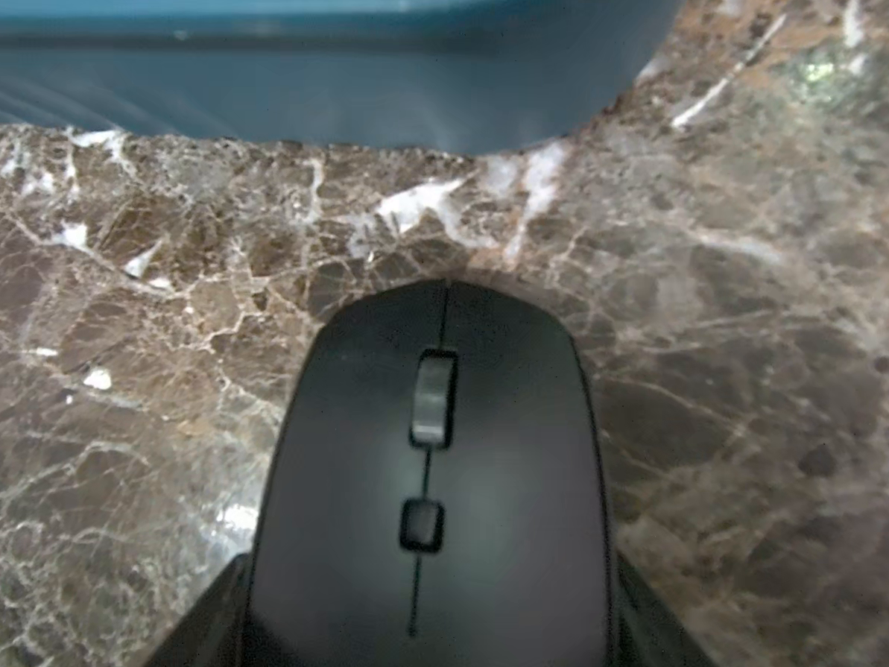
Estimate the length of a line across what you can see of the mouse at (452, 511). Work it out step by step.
True size ≈ 5.1 cm
Endpoints: (261, 511), (607, 511)
Size in the image = 607 − 261 = 346 px
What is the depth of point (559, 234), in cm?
11.0
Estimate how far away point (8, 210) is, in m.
0.144
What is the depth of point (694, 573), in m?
0.096
